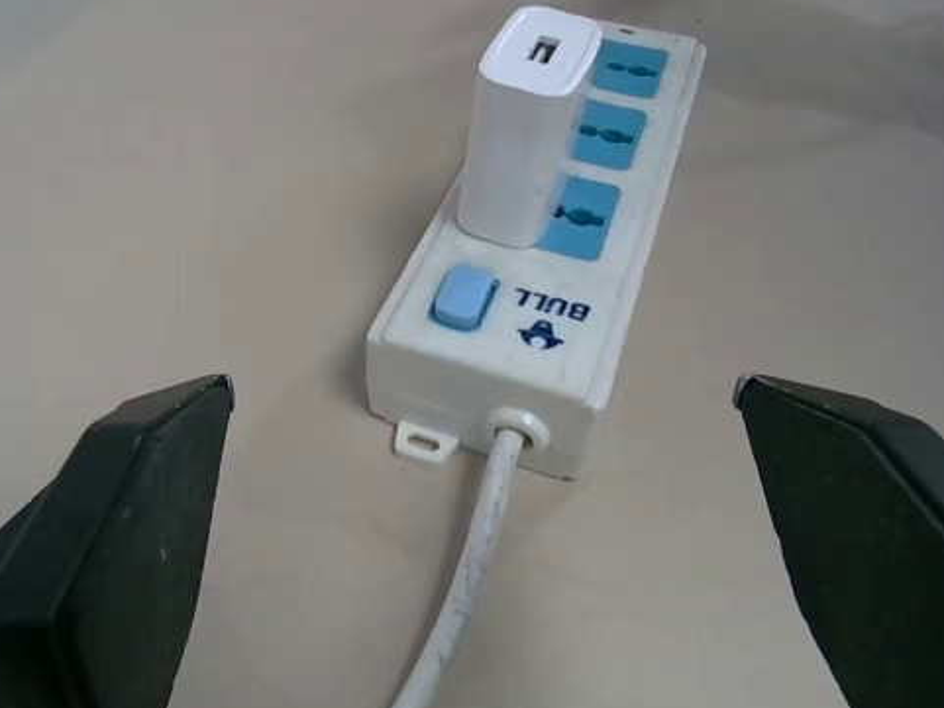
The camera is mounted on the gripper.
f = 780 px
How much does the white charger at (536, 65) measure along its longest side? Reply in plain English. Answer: 5.7 cm.
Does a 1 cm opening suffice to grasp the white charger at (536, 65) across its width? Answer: No.
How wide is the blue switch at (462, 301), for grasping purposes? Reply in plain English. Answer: Maybe 1.3 cm.
